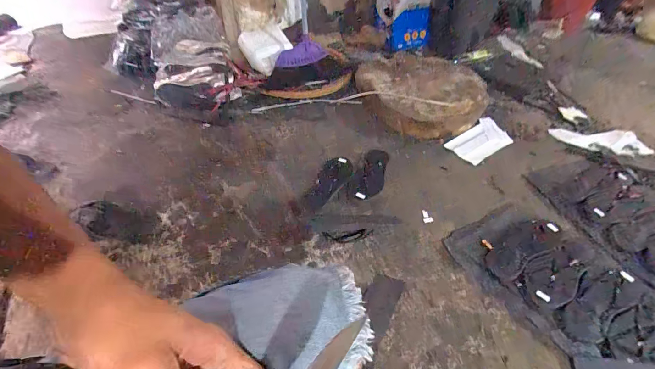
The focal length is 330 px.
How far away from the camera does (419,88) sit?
1.40 metres

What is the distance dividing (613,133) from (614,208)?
0.42 m

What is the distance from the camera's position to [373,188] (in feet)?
3.02

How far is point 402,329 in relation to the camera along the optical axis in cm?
67.5

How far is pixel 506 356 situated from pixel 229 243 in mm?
631

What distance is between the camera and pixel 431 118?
3.635 ft

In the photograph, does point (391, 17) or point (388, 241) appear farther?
point (391, 17)

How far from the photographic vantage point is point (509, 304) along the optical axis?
0.69 m

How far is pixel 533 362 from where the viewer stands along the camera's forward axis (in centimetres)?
60.7

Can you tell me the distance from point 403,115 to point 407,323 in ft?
2.24

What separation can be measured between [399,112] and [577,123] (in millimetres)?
666

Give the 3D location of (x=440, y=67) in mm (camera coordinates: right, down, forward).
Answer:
(477, -496, 1408)

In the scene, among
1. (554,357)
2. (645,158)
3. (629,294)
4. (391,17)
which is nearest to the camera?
(554,357)

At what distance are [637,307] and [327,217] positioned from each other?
2.193ft

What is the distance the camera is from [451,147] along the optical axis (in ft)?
3.51

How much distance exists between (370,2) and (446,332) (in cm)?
169.4

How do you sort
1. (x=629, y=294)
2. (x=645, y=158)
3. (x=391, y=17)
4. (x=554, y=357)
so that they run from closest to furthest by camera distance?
(x=554, y=357) → (x=629, y=294) → (x=645, y=158) → (x=391, y=17)

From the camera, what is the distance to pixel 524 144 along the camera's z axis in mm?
1094

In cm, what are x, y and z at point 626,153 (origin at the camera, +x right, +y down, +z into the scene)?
(92.5, -9.4, 103.0)

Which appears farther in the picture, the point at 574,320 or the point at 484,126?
the point at 484,126

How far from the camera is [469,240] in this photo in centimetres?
79.2

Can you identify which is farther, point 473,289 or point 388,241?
point 388,241

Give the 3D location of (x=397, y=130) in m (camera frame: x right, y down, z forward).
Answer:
(0.235, -0.181, 1.120)
